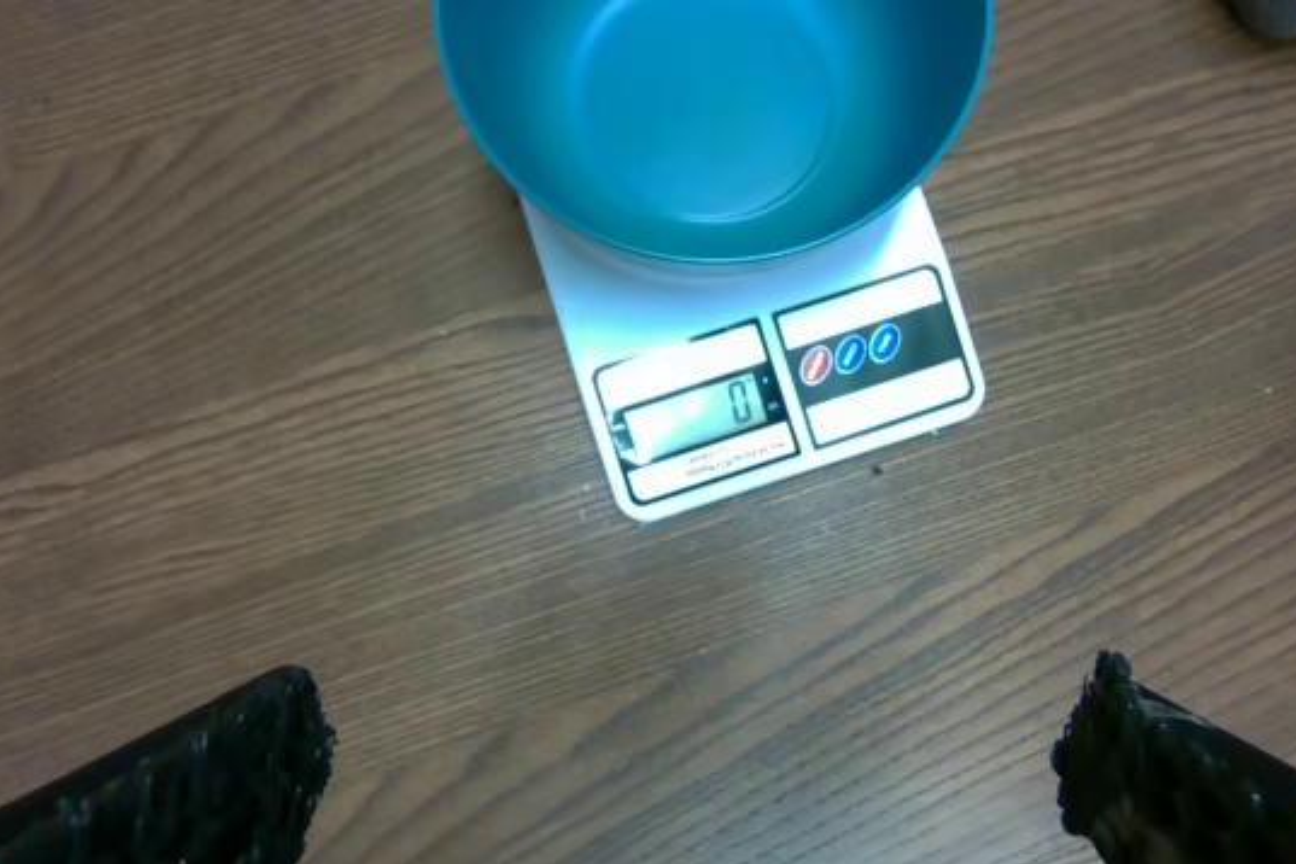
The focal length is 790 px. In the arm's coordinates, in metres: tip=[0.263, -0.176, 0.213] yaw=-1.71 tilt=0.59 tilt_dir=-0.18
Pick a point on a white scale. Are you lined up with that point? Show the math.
White scale: at (771, 365)
Where the gripper would land: (692, 596)
Error right in the image ≈ 0.029 m
Error up in the image ≈ 0.090 m
Image right, in the arm's axes = (cos(yaw), sin(yaw)) = (cos(-1.71), sin(-1.71)) = (-0.139, -0.990)
Image up, in the arm's axes = (-sin(yaw), cos(yaw)) = (0.990, -0.139)
Move = error right · image right + error up · image up = 0.029 · (-0.139, -0.990) + 0.090 · (0.990, -0.139) = (0.085, -0.041) m
Goal = tip + move = (0.263, -0.176) + (0.085, -0.041) = (0.348, -0.217) m
Distance to move = √(0.085² + (-0.041)²) = 0.094 m
Lined up (within 0.02 m)? 0.094 ≥ 0.02, so no
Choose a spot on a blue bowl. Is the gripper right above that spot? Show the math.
Blue bowl: at (717, 129)
Where the gripper would land: (692, 596)
Error right in the image ≈ 0.007 m
Error up in the image ≈ 0.177 m
Image right, in the arm's axes = (cos(yaw), sin(yaw)) = (cos(-1.71), sin(-1.71)) = (-0.139, -0.990)
Image up, in the arm's axes = (-sin(yaw), cos(yaw)) = (0.990, -0.139)
Move = error right · image right + error up · image up = 0.007 · (-0.139, -0.990) + 0.177 · (0.990, -0.139) = (0.174, -0.032) m
Goal = tip + move = (0.263, -0.176) + (0.174, -0.032) = (0.437, -0.208) m
Distance to move = √(0.174² + (-0.032)²) = 0.177 m
Lined up (within 0.02 m)? 0.177 ≥ 0.02, so no
